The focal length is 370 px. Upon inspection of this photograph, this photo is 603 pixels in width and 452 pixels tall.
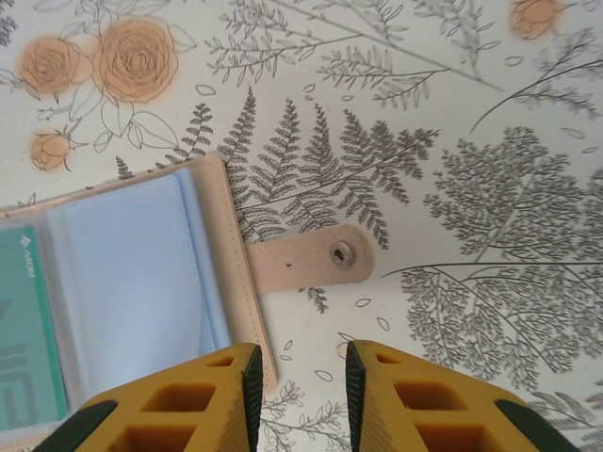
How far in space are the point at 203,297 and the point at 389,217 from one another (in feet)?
0.281

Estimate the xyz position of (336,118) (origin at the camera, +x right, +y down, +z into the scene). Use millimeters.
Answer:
(15, -46, 161)

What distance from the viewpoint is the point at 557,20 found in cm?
15.5

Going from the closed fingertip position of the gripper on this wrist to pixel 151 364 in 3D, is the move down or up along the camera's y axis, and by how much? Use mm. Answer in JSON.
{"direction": "down", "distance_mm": 26}

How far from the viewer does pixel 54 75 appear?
0.171m

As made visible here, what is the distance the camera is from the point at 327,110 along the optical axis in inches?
6.34

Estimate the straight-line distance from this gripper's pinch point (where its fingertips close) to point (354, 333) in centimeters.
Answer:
6.9

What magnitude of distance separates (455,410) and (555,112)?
14.4 centimetres

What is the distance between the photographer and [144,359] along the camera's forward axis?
158 millimetres

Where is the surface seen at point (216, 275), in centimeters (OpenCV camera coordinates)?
(-3.7, 2.2, 16.0)

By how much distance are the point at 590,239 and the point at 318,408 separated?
0.134m

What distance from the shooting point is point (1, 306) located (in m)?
0.163

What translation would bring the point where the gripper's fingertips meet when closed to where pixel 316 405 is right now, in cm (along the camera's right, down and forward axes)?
(0.5, 4.3, 6.5)

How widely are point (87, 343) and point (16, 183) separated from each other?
8.2 cm

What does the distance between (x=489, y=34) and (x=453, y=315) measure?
12.1 centimetres

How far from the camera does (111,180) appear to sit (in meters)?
0.167

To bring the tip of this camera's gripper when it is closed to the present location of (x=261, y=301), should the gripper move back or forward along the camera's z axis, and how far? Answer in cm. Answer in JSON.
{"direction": "forward", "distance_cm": 6.7}

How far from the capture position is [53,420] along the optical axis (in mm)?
161

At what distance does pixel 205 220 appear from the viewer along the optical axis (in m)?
0.156

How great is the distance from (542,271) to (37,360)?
0.220m

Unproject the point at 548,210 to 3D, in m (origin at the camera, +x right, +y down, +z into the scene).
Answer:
(0.103, -0.006, 0.154)

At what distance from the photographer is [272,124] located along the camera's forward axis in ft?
0.534
